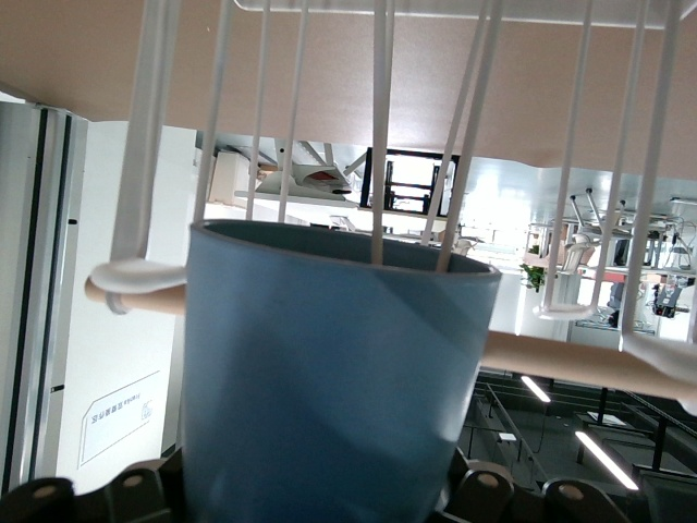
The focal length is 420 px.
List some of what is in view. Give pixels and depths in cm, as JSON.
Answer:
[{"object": "cup", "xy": [327, 359], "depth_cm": 7.8}, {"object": "dowel", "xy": [567, 361], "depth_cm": 14.2}]

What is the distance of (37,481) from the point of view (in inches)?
4.11

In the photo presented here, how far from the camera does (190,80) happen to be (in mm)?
381

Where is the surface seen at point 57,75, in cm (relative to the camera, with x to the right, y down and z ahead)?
(-29.1, -18.8, 41.3)

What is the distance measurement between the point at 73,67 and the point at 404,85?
0.302m

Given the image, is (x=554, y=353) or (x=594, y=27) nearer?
(x=554, y=353)

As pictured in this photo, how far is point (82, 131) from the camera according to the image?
0.597m

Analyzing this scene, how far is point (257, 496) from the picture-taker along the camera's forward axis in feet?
0.288

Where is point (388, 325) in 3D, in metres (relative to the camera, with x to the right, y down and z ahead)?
(0.007, 0.011, 0.078)

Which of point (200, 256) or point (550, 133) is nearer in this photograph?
point (200, 256)

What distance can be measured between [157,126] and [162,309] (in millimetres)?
72

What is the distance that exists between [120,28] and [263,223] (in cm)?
26.0

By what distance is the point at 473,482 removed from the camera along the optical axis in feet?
0.354

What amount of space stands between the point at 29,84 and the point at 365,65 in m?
0.390

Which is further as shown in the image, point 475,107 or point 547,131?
point 547,131

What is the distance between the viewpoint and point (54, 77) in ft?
1.371

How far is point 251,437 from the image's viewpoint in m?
0.086

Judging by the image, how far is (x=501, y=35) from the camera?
0.808 feet
